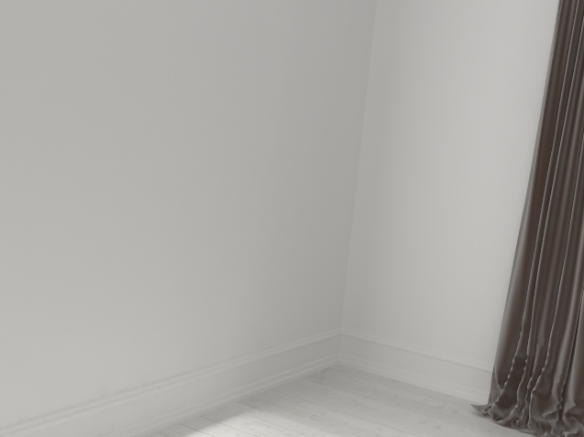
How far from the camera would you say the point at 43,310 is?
9.36 ft

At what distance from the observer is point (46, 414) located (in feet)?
9.63

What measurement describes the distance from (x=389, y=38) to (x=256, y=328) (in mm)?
1777

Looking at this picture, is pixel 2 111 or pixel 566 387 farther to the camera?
pixel 566 387

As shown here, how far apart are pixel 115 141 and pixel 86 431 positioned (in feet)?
3.66

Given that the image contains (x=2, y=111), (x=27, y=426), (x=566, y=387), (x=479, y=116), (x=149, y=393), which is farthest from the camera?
(x=479, y=116)

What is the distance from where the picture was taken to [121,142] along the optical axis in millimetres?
3053

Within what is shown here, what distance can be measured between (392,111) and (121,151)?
6.34 ft

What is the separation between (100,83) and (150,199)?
531 mm

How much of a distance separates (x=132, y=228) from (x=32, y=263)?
1.59ft

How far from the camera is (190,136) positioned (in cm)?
338

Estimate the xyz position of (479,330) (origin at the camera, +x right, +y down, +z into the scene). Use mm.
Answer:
(990, 589, 4302)

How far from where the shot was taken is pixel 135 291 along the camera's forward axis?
3236 mm

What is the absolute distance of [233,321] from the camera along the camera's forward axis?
383 centimetres

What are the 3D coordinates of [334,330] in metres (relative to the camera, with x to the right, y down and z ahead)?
(0.24, 0.64, 4.68)

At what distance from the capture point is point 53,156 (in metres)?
2.79

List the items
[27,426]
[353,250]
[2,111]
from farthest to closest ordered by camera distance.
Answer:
[353,250], [27,426], [2,111]

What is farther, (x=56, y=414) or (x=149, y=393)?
(x=149, y=393)

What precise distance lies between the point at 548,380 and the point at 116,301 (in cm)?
216

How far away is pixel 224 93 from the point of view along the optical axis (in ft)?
11.6

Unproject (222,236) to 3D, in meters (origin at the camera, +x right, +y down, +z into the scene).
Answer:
(-0.31, 0.08, 3.67)

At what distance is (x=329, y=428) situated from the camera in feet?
12.1

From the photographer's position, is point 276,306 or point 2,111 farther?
point 276,306
